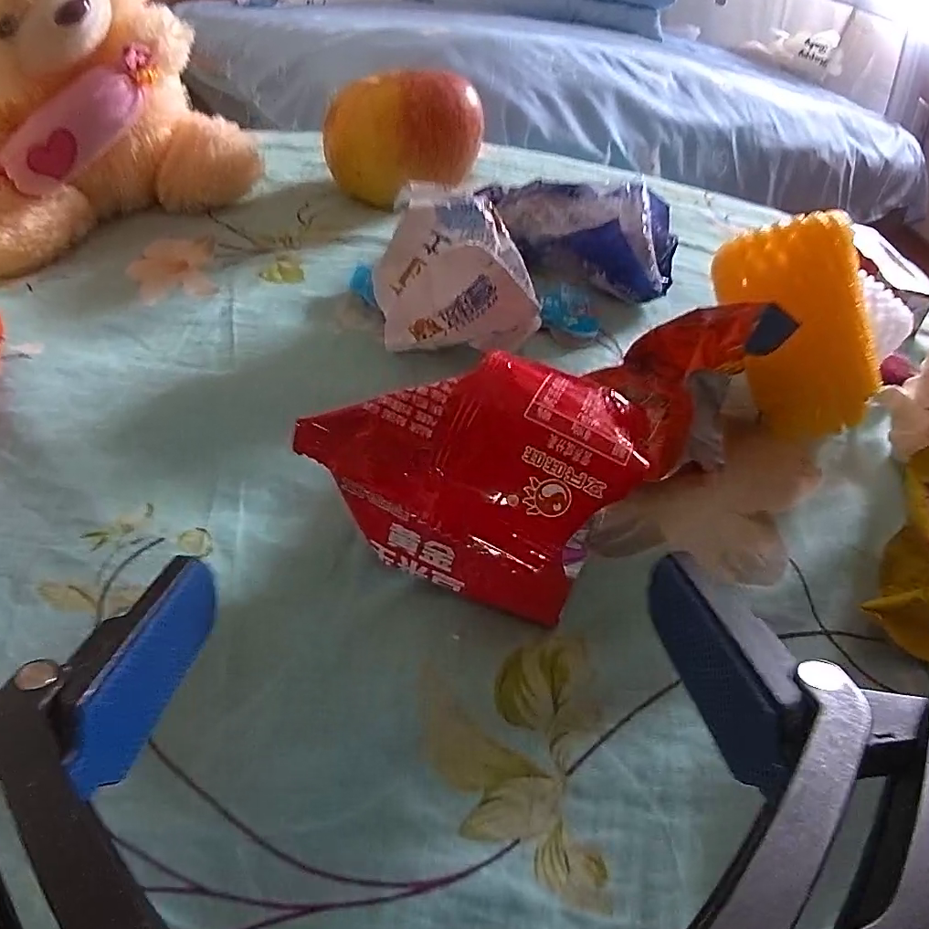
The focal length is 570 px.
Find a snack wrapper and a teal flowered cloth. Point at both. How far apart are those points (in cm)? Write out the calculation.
Snack wrapper: at (471, 483), depth: about 12.4 cm
Teal flowered cloth: at (385, 780), depth: about 10.5 cm
Gap in the image plane: about 6.8 cm
Depth gap = 12.4 - 10.5 = 1.9 cm
Straight-line distance = sqrt(gap in the image plane^2 + depth gap^2) = sqrt(6.8^2 + 1.9^2) = 7.1 cm
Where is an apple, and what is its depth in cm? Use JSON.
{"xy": [395, 128], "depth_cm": 27.1}
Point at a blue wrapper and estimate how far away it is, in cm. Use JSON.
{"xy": [614, 239], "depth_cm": 23.0}
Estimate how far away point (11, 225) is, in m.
0.230
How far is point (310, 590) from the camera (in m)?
0.138
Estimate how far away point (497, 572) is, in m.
0.127
